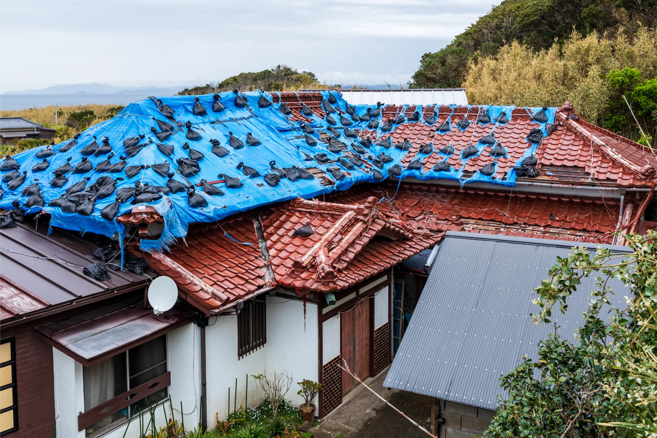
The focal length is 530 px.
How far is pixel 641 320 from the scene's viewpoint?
14.3 ft

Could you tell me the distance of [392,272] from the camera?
1238cm

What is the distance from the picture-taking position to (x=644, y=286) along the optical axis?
4551mm

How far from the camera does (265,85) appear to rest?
41562mm

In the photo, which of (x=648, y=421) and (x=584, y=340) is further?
(x=584, y=340)

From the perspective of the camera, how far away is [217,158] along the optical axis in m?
11.4

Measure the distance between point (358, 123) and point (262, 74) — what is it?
3327 centimetres

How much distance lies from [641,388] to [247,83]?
152 ft

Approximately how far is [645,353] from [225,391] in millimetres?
7585

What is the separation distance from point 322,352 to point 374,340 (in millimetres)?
2254

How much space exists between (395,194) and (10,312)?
33.2 feet

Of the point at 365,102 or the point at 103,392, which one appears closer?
the point at 103,392

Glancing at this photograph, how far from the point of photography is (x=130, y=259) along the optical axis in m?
9.24

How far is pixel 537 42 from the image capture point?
37.8 metres

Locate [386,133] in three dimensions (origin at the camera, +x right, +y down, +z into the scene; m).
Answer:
(1.82, -2.67, 16.41)

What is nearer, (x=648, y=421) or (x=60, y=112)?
(x=648, y=421)

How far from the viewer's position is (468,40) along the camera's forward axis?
43.4m

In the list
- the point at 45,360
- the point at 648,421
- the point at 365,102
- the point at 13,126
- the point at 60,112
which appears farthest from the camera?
the point at 60,112

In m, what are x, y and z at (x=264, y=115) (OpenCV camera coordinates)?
(-1.69, -2.74, 13.91)

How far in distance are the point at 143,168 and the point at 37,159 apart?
359cm

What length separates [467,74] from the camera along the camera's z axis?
113ft

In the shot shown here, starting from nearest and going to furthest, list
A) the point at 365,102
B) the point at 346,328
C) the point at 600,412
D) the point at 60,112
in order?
the point at 600,412 < the point at 346,328 < the point at 365,102 < the point at 60,112

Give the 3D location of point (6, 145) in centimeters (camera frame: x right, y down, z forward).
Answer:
(-2212, -508, 3622)
